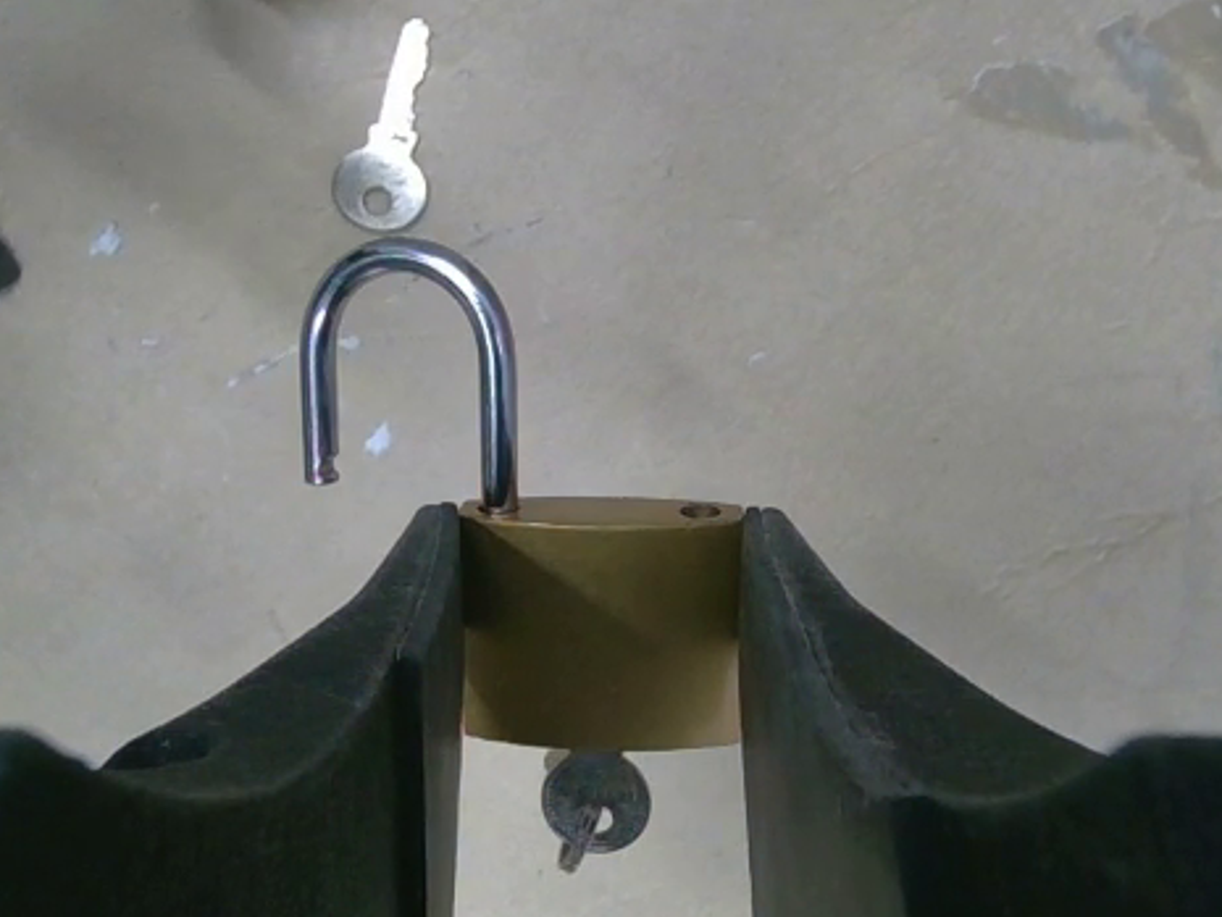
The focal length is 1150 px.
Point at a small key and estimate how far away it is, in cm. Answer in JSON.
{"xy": [597, 789], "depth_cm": 15.7}
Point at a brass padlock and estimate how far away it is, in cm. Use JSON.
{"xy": [597, 574], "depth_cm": 14.3}
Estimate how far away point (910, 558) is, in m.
0.242
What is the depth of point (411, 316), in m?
0.241
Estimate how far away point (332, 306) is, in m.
0.149
